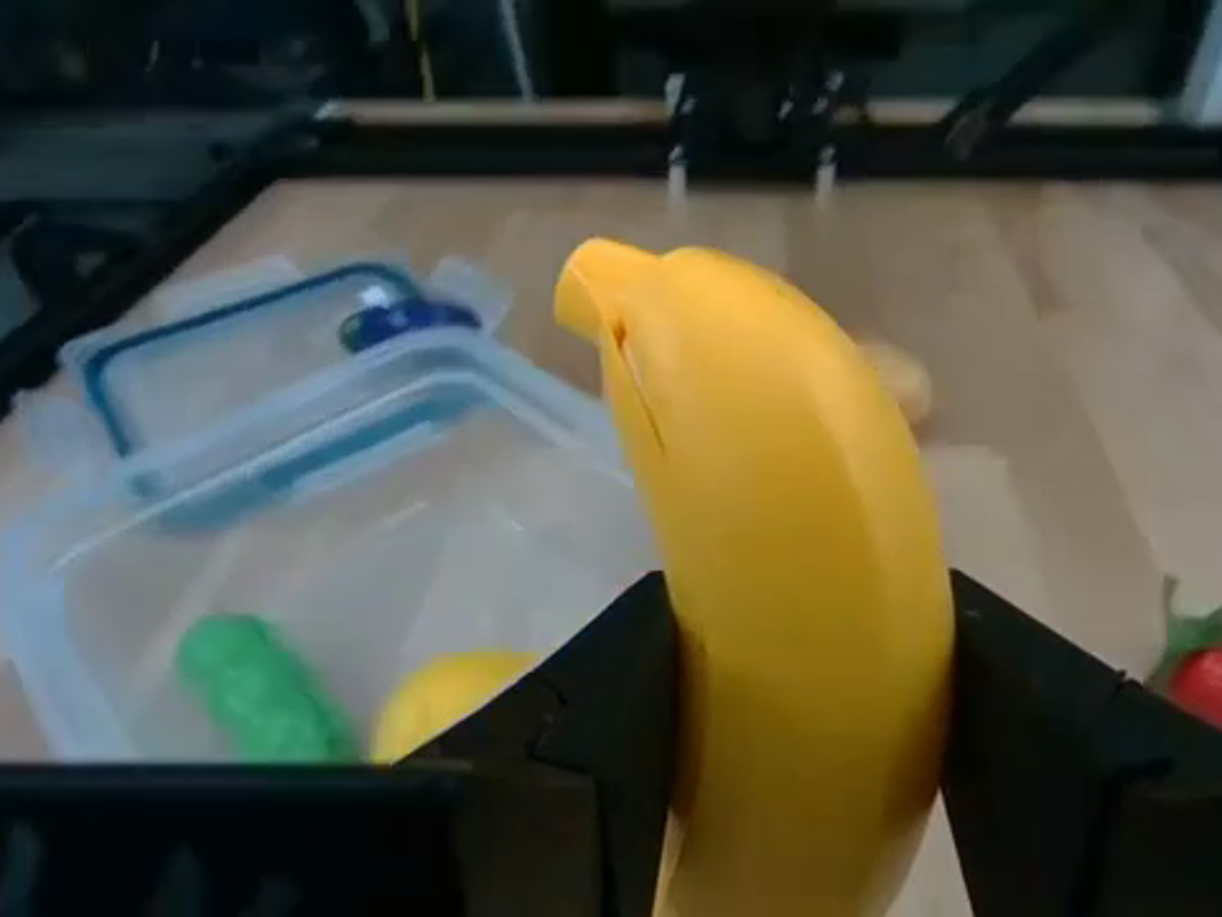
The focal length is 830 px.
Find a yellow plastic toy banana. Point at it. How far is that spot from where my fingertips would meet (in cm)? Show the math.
Where the fingertips would meet: at (799, 611), depth ≈ 11.0 cm
Yellow plastic toy banana: at (762, 431), depth ≈ 7.8 cm
Forward = object depth − fingertip depth = 7.8 − 11.0 = -3.2 cm
Right of the fingertips ≈ -0.6 cm
Down from the fingertips ≈ -2.2 cm
Total distance = √(forward² + right² + down²) = √((-3.2)² + (-0.6)² + (-2.2)²) = 3.9 cm
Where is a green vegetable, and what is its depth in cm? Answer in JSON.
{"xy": [271, 709], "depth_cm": 23.5}
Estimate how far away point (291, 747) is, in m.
0.228
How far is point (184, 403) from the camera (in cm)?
39.4
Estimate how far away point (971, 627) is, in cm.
8.6
